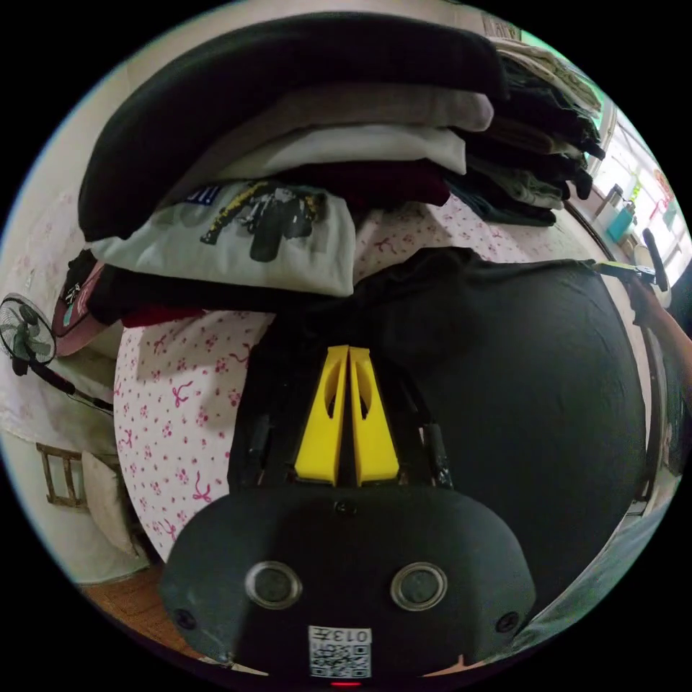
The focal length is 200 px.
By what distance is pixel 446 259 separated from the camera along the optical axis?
188mm

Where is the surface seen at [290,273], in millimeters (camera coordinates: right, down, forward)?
(-40, -51, 129)

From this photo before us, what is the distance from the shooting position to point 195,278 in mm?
120

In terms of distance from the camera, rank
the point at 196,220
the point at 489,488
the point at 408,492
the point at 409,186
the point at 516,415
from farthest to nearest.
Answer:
the point at 409,186
the point at 516,415
the point at 489,488
the point at 196,220
the point at 408,492

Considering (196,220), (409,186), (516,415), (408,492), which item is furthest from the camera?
(409,186)

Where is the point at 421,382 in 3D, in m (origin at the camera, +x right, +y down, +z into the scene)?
(0.061, 0.028, 0.163)

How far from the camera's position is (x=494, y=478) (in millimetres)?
129

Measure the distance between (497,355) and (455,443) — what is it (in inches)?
3.84

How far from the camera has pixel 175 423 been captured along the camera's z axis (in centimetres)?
15.6

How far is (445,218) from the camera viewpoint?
0.250 m

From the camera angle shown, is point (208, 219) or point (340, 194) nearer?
point (208, 219)

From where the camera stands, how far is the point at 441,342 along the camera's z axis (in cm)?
17.4

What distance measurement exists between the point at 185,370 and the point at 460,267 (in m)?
0.319

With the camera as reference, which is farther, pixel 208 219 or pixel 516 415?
pixel 516 415

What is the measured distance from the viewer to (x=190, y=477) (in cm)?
13.7

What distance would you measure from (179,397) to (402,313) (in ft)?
0.792

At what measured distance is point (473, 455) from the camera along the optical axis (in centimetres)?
14.0

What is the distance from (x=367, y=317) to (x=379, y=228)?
15.2cm

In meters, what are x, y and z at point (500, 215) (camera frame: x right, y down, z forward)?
(0.256, -0.227, 0.239)

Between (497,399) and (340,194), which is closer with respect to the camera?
(497,399)

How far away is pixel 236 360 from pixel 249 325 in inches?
1.49

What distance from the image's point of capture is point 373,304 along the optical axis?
0.559 feet

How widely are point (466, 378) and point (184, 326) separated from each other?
0.308 metres
